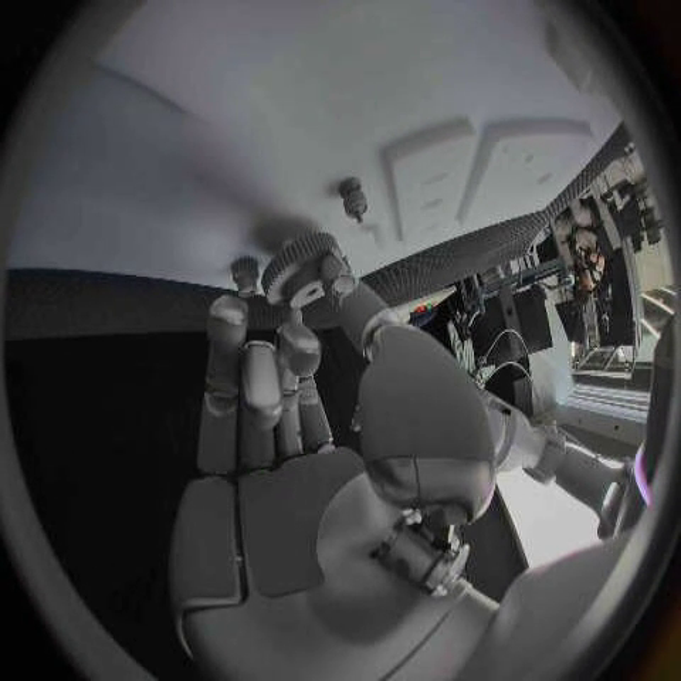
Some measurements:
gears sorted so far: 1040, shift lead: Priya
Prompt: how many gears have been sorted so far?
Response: 1040 gears have been sorted so far.

Prompt: Compute the depth of the spot at pixel [475, 287] in camera coordinates. Answer in millimeters. Leave out the unit.
Response: 895

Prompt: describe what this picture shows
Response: A fisheye wrist view of a grey robot hand holding a toothed gear near a pale surface, with cluttered equipment in the background on the right.

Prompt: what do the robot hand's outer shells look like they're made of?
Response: They look like smooth, hard grey plastic or painted metal.

Prompt: Nearer to camera: the spot at pixel [487, 237], or the spot at pixel [389, 199]?
Response: spot at pixel [389, 199]

Prompt: Depth to the small grey toothed gear at [300, 263], please. Answer in millimeters. Leave out the unit.
Response: 115

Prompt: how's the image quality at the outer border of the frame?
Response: Dark, with heavy fisheye vignetting

Prompt: For this image, determine the depth of the spot at pixel [439, 217]. Answer in millimeters. Leave out the unit.
Response: 148

